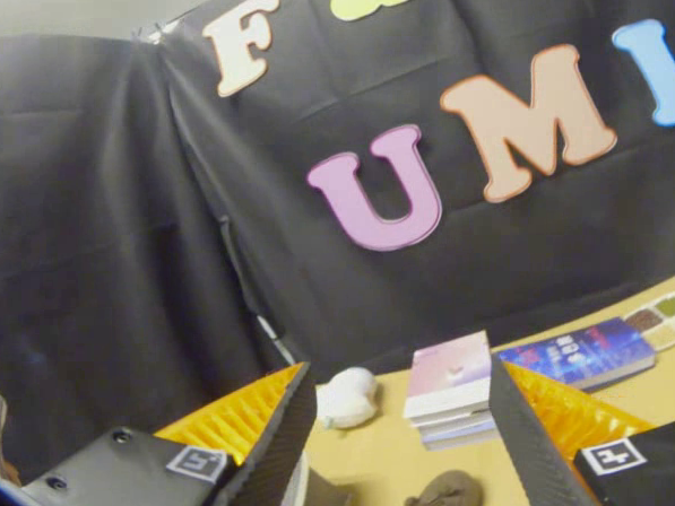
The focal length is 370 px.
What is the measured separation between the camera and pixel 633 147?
0.61 metres

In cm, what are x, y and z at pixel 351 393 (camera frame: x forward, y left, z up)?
(71.3, -1.6, -33.1)

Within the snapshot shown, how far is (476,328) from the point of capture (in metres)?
0.91

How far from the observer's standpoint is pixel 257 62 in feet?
3.00

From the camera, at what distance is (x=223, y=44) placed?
0.94 m

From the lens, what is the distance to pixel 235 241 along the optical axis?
1.09 m

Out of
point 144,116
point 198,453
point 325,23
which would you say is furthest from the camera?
point 144,116

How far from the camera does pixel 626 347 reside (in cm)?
46.9

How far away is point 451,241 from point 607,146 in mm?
463

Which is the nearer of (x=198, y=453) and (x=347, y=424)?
(x=198, y=453)

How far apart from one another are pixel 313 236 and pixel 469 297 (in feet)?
1.47

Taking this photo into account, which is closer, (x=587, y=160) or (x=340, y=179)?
(x=587, y=160)

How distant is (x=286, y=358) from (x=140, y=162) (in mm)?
784

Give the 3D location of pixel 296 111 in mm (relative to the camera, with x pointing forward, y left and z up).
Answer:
(910, 120, 422)

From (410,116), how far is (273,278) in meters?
0.63

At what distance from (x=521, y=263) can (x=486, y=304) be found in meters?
0.15

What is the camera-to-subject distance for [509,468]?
1.383 feet

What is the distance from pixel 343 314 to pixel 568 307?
61.0 cm

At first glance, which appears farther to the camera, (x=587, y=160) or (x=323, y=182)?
(x=323, y=182)

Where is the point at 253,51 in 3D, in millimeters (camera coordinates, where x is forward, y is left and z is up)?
(905, 273, 649)

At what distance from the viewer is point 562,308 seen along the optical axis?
2.644 ft

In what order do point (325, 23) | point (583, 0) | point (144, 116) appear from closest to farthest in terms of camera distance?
point (583, 0), point (325, 23), point (144, 116)

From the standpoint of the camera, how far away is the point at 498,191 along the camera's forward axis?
0.78 metres
